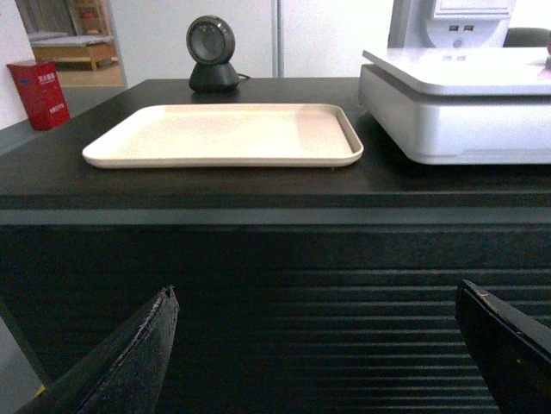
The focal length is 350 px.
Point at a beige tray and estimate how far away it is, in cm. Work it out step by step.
Pixel: (225, 133)
Opposite edges: (100, 136), (356, 134)
Size in pixels = √((356 - 100)² + (136 - 134)²) = 256 px
True size ≈ 31.0 cm
Distance from the camera = focal length × true size / size in pixels = 350 × 31.0 / 256 = 42.4 cm
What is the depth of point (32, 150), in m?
0.423
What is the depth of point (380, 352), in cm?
40.5
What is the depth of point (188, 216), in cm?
33.1
